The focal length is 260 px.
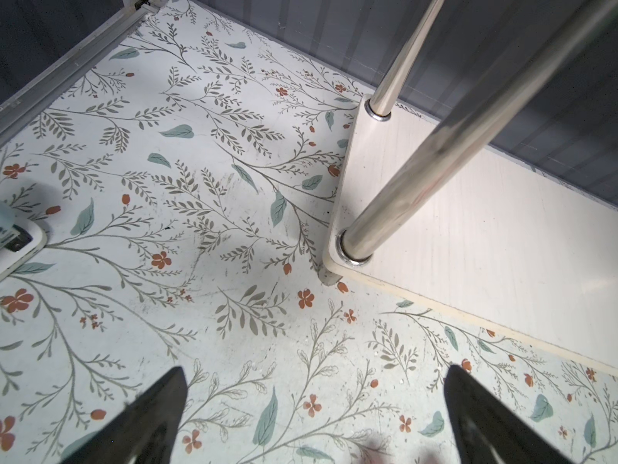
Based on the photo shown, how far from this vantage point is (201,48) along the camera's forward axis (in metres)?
0.340

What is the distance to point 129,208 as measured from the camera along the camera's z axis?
0.768 ft

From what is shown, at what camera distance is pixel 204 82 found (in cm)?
31.8

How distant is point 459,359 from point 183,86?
16.10 inches

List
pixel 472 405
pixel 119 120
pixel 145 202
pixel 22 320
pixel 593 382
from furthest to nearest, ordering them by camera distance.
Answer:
pixel 593 382 > pixel 119 120 > pixel 145 202 > pixel 22 320 > pixel 472 405

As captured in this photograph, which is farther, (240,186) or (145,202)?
(240,186)

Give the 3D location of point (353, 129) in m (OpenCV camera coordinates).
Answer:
(0.046, -0.096, 0.261)

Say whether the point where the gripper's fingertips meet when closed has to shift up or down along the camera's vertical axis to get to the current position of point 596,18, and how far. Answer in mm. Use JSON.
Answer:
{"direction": "up", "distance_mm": 100}

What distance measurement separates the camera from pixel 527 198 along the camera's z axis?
28.6 centimetres

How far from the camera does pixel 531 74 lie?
0.243ft

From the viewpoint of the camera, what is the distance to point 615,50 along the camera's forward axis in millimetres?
325

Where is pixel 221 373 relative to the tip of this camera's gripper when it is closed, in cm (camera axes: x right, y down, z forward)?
(-6.8, 5.1, 10.7)

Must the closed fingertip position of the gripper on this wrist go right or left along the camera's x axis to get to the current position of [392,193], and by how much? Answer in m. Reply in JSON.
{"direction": "right", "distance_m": 0.043}

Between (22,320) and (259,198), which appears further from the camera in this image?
(259,198)

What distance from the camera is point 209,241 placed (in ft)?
0.788

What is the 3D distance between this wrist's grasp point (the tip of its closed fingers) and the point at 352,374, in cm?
15.0

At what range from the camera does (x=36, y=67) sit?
0.313 meters

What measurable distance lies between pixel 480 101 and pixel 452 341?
9.60 inches

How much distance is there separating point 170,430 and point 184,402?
0.40 inches

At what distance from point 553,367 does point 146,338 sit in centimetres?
40.8

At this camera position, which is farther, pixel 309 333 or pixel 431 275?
pixel 309 333

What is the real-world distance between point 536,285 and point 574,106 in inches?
13.15

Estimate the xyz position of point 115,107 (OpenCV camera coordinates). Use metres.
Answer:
(-0.198, -0.119, 0.272)

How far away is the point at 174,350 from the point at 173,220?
0.340 ft

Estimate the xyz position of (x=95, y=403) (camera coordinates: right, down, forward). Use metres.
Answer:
(-0.142, 0.106, 0.176)

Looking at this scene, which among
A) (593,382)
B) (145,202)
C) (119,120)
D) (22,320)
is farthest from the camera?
(593,382)

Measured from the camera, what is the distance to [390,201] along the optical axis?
0.139 meters
